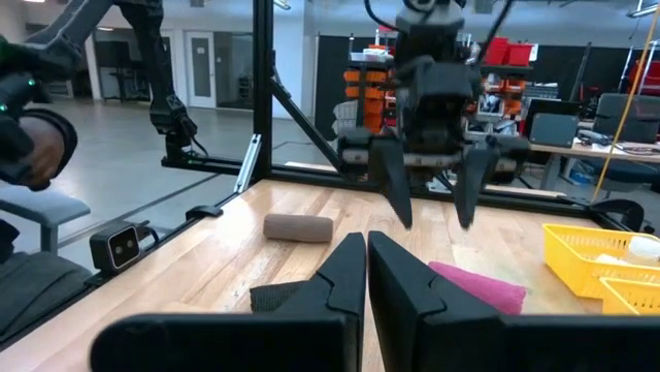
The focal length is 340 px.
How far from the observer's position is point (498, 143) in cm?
31.8

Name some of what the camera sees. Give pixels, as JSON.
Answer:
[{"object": "magenta tube", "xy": [474, 286]}]

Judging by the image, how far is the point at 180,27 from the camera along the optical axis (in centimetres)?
471.7

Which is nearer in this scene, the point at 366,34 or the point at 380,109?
the point at 380,109

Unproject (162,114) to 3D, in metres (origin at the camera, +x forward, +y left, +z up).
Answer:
(0.799, 0.404, 0.175)

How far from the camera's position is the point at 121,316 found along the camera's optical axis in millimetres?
344

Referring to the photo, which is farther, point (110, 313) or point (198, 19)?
point (198, 19)

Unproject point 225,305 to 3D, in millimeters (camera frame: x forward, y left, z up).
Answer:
(372, 118, -131)

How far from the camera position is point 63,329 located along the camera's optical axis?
32.4 centimetres

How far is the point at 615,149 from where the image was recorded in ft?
6.739

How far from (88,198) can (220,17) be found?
311.0cm

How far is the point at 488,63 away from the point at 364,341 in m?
2.154

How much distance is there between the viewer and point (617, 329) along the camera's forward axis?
0.114ft

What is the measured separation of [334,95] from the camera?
4443 millimetres

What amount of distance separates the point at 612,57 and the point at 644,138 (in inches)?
70.39

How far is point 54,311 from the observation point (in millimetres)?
347

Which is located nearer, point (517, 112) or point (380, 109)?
point (517, 112)

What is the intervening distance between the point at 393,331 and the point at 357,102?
2.732 metres
